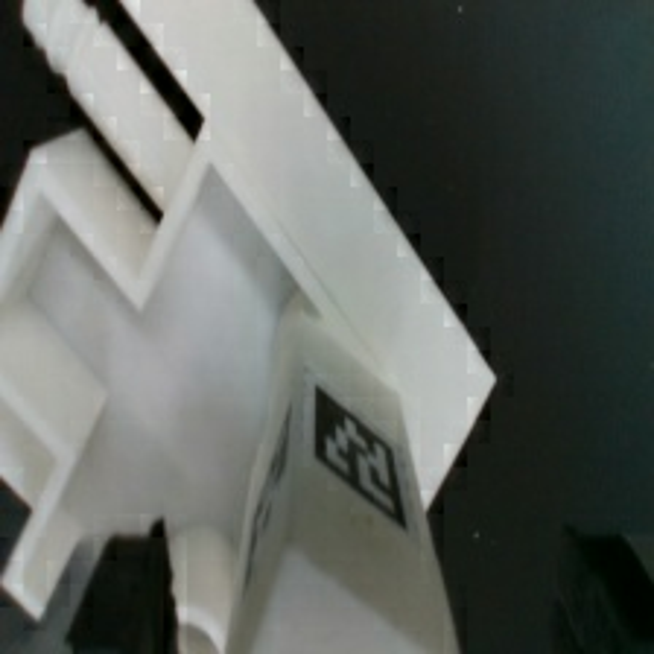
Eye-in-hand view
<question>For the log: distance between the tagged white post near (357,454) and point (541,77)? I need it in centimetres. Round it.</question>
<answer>~10 cm</answer>
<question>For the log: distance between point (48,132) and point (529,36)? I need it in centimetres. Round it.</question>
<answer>~15 cm</answer>
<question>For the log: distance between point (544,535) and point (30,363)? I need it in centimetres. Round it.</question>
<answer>~18 cm</answer>
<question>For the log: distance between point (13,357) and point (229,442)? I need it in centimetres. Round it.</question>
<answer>~7 cm</answer>
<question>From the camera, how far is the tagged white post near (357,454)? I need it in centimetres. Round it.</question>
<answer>~10 cm</answer>
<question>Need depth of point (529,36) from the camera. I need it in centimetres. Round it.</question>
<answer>~15 cm</answer>
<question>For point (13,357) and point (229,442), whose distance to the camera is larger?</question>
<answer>point (229,442)</answer>
